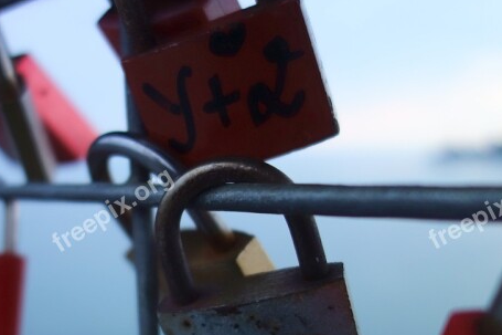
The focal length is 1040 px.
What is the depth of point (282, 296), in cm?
21.8
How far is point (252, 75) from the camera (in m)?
0.227
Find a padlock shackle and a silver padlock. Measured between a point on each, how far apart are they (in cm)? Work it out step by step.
Padlock shackle: at (211, 181), depth ≈ 22.6 cm
Silver padlock: at (260, 326), depth ≈ 22.1 cm
Gap across the image ≈ 3.3 cm
Depth gap = 22.6 - 22.1 = 0.5 cm
Total distance = √(gap across the image² + depth gap²) = √(3.3² + 0.5²) = 3.3 cm
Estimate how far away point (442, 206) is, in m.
0.201
